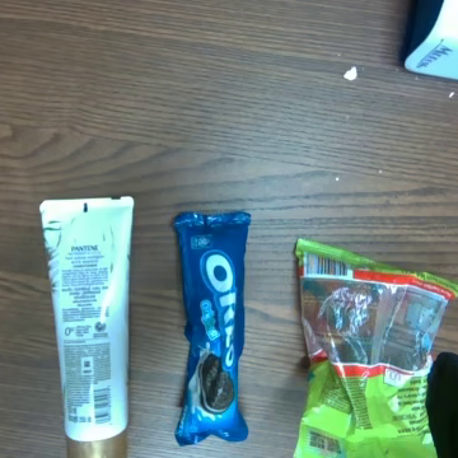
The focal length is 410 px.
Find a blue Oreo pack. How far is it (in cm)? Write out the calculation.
Position in the image: (211, 234)
Edge pixels: (212, 215), (212, 433)
Apparent size = 433 - 215 = 218 px
True size ~ 17.4 cm
Distance = focal length * true size / apparent size = 410 * 17.4 / 218 = 32.7 cm
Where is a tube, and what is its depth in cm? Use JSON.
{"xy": [88, 223], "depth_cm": 33.9}
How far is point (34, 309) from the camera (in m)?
0.354
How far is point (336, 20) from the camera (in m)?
0.349
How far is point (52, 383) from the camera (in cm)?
35.8
